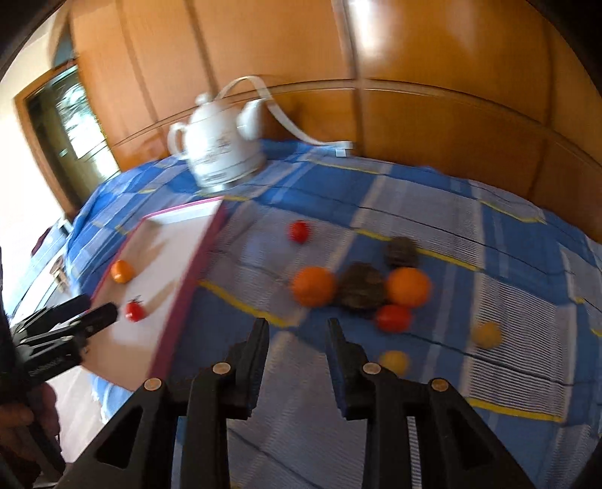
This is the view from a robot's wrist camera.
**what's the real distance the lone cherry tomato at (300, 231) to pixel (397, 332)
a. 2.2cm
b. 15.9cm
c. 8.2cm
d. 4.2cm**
b

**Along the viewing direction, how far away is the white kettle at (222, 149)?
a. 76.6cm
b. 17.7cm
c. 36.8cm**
c

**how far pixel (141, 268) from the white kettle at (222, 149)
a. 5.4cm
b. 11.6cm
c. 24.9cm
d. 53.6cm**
c

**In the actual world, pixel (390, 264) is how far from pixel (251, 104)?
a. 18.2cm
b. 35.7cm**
b

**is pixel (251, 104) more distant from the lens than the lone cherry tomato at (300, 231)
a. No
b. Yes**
b

